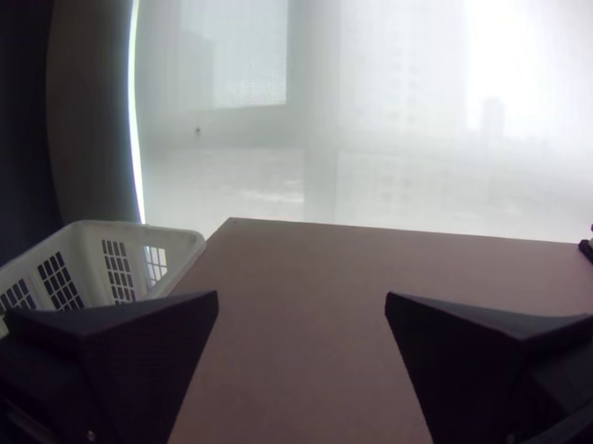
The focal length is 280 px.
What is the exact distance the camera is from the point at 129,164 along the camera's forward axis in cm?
77.2

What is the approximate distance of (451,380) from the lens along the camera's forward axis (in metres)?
0.060

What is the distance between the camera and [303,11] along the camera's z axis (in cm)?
54.5

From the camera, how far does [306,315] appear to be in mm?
330

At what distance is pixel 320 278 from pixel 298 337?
4.93 inches

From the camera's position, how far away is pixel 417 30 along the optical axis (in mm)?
516

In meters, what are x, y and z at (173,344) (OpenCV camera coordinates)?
(-0.036, 0.035, 0.072)

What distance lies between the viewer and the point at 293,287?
385 millimetres

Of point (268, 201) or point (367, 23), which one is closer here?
point (367, 23)

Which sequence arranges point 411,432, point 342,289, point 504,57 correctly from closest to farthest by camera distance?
point 411,432, point 342,289, point 504,57

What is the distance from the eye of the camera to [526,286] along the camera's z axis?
0.352 metres

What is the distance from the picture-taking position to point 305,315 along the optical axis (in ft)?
1.082

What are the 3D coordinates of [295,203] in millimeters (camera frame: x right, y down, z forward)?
(-3, -47, 722)

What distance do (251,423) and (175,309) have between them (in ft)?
0.610

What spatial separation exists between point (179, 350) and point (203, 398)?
0.625ft

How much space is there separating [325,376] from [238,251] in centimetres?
28.4

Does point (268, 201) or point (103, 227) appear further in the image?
point (268, 201)

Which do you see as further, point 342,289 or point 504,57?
point 504,57

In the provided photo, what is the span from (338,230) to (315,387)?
36.6 cm

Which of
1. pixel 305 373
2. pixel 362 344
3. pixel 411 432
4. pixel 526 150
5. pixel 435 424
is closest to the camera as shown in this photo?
pixel 435 424

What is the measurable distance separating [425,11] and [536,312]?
0.675 meters

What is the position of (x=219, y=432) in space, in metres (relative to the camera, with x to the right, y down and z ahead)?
(-0.064, 0.174, 0.181)

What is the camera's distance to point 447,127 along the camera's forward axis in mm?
587
